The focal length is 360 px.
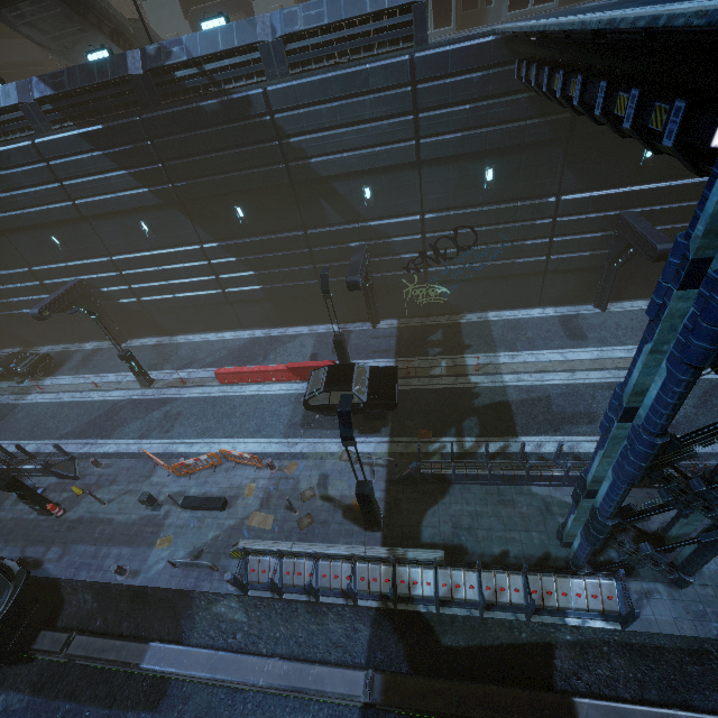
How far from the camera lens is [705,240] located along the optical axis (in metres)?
4.63

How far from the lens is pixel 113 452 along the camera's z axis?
56.9ft

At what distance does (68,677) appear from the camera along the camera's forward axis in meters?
11.7

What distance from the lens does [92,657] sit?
1130 centimetres

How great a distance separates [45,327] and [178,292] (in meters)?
12.2

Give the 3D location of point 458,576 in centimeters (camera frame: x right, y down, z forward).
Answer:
(285, 623, 1030)

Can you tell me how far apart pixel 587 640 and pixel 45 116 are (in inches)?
1135

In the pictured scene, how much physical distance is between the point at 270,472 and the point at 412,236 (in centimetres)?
1296

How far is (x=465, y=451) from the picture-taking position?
46.0 feet

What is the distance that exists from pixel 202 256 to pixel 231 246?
1994 mm

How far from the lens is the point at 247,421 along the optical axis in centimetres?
1733

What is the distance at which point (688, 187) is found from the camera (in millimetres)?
15125

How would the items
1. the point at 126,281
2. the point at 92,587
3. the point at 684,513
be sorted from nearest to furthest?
1. the point at 684,513
2. the point at 92,587
3. the point at 126,281

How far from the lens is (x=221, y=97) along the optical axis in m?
15.3

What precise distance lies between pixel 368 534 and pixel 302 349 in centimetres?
1140

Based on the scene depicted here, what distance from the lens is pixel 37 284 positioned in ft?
75.3

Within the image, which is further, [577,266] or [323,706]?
[577,266]

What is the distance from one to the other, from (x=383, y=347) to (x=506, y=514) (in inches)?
407

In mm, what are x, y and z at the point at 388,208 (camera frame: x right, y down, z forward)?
(1438, -7296, 17359)

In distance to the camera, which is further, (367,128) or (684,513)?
(367,128)

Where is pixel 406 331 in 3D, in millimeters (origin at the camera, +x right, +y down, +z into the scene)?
(2708, -1561, 20391)

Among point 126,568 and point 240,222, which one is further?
point 240,222

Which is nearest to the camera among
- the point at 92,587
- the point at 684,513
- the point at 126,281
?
the point at 684,513
